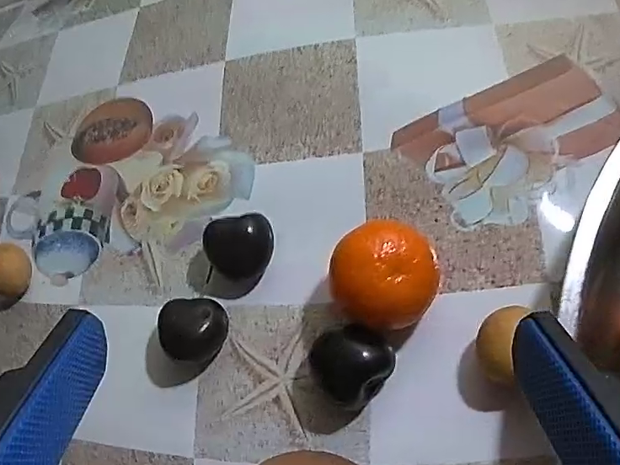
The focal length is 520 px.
Prompt: What gripper opening do I need for the orange at x=384, y=267? A rough figure will do.
Response: Around 4 cm.

Prompt: Tell me how far into the scene the orange at x=384, y=267 sits, measured from the camera. A rough figure will do.
Response: Around 16 cm.

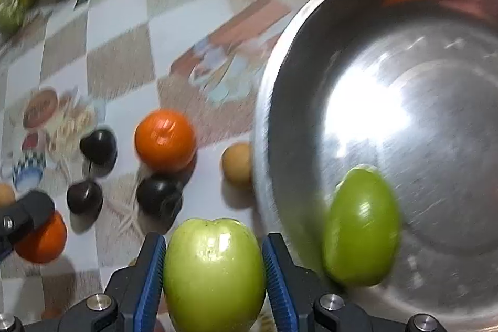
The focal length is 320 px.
Prompt: What gripper opening do I need for the tangerine at x=163, y=138? A rough figure will do.
Response: Around 4 cm.

Prompt: Tell me how far into the scene the green fruit at x=364, y=221 sits, measured from the camera. A rough figure will do.
Response: Around 12 cm.

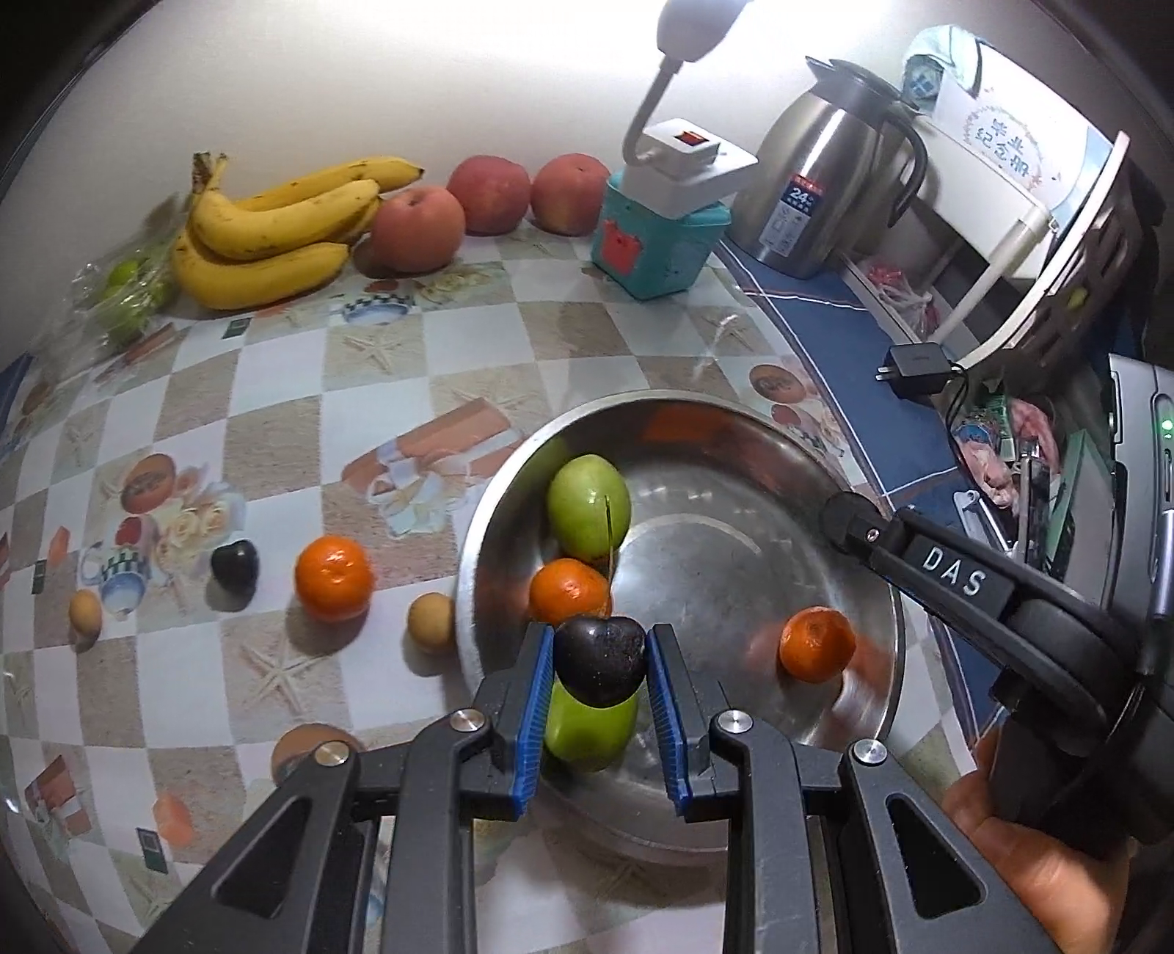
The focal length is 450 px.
Prompt: What gripper opening do I need for the green fruit at x=588, y=488? A rough figure will do.
Response: Around 4 cm.

Prompt: Tell me how far into the scene the green fruit at x=588, y=488 sits, measured from the camera. A rough figure will do.
Response: Around 20 cm.

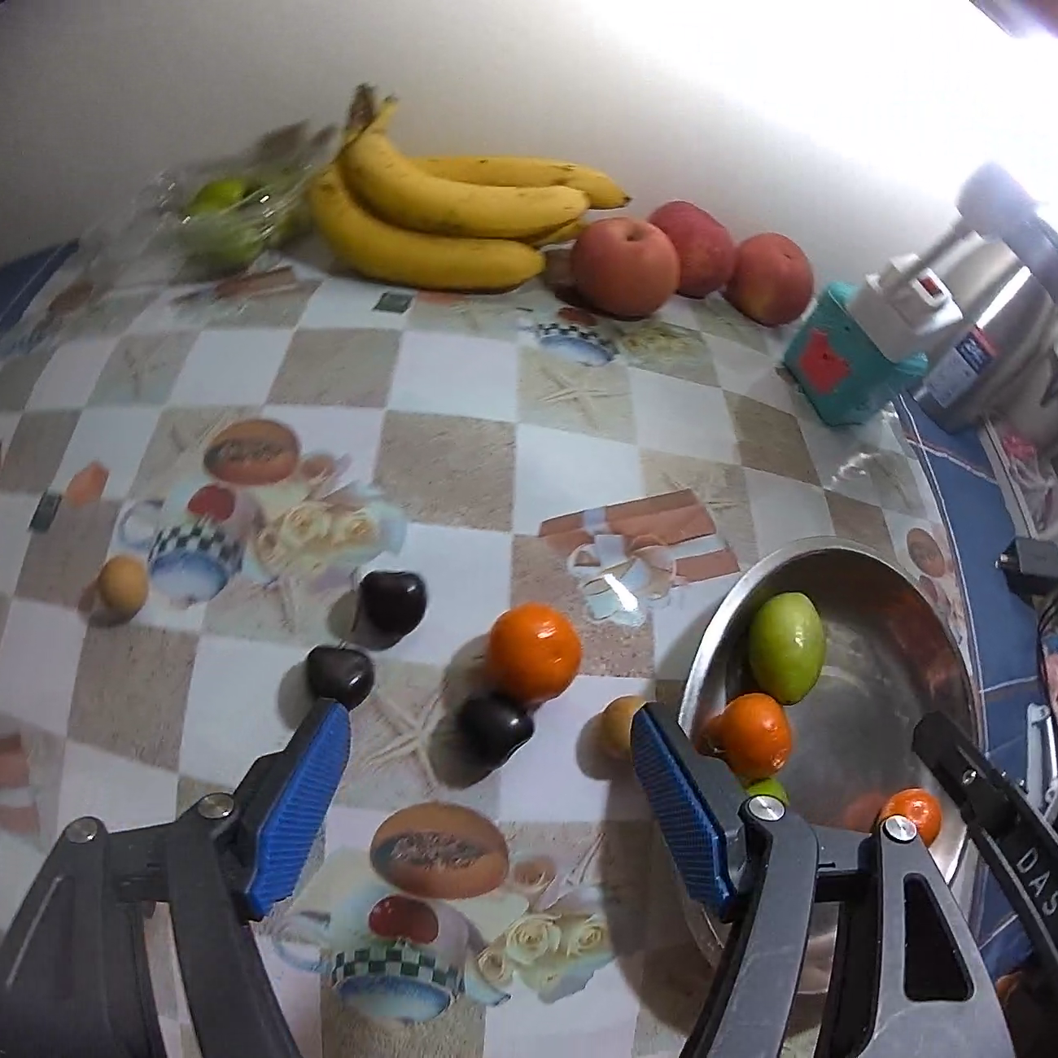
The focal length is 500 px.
Prompt: Tell me how far into the scene the steel bowl at x=894, y=666 sits, measured from the camera. A rough figure will do.
Response: Around 22 cm.

